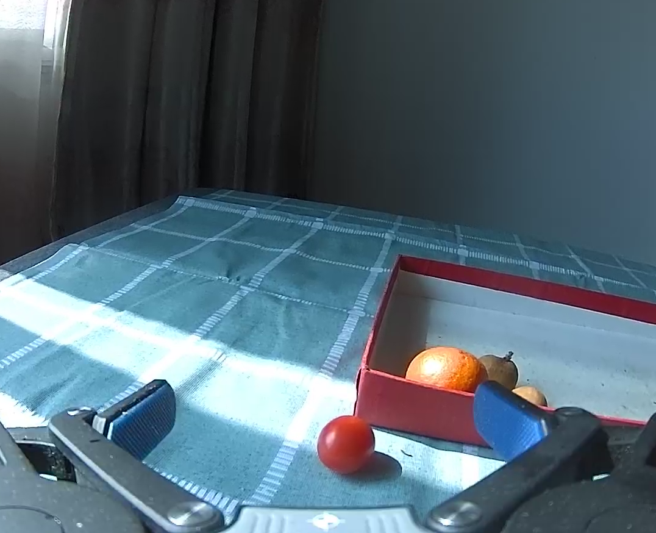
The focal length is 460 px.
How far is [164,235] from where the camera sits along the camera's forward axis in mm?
477

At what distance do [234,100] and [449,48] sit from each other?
601 millimetres

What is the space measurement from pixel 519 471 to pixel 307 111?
1340mm

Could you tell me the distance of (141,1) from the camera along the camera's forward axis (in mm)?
718

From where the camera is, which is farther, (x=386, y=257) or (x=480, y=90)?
(x=480, y=90)

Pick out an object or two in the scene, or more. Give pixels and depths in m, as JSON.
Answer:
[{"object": "red cherry tomato", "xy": [346, 435], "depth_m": 0.190}]

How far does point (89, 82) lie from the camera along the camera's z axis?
729mm

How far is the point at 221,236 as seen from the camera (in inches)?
19.32

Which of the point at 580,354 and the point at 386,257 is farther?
the point at 386,257

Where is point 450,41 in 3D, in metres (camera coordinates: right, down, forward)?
(0.335, -0.616, 1.104)

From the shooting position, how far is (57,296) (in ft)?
1.02

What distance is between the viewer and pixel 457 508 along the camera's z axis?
0.200ft

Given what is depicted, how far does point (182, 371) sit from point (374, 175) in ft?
3.70

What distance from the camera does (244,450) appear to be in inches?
7.81

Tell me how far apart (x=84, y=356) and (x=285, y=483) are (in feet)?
0.49

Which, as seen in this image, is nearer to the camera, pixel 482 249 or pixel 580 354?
pixel 580 354

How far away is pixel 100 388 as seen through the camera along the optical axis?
21.9cm

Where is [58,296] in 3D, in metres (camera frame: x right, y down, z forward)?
(-0.212, 0.023, 0.313)
